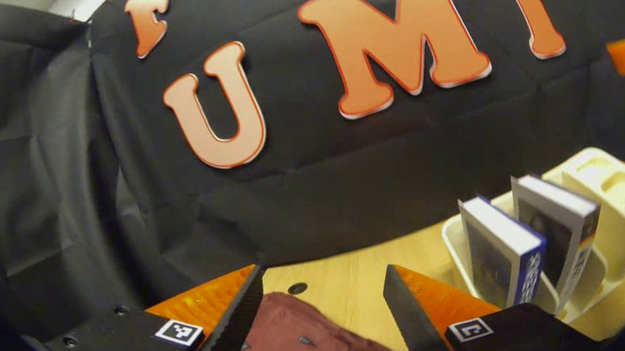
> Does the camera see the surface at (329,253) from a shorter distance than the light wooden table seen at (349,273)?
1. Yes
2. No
2
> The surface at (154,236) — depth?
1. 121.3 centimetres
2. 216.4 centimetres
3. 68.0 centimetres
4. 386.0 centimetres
3
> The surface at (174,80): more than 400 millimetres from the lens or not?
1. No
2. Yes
2
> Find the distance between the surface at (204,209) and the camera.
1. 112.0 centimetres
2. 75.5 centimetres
2
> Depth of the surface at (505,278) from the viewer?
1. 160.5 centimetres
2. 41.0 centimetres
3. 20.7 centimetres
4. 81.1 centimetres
3
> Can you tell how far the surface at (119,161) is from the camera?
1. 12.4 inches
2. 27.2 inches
2
